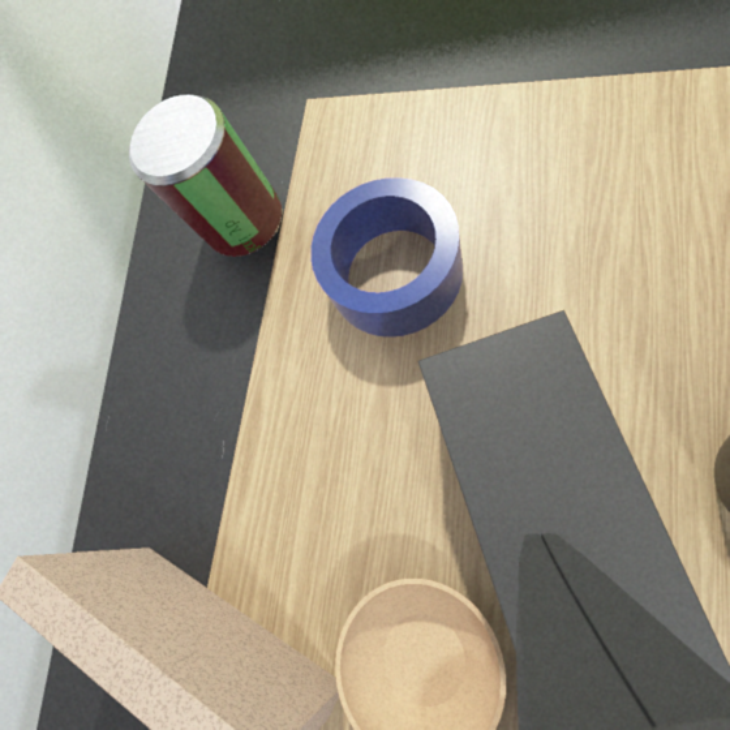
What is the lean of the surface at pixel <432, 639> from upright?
90°
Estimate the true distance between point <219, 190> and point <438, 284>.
17.0 cm
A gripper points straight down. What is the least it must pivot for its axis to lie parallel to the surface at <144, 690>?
90°
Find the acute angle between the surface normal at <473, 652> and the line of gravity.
41°
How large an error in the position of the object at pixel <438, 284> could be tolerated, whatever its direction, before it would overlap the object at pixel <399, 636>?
16.7 cm
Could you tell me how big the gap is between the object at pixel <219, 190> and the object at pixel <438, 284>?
6.0 cm
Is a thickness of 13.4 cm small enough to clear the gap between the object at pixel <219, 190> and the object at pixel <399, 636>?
yep
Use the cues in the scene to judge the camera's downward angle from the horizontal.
68°
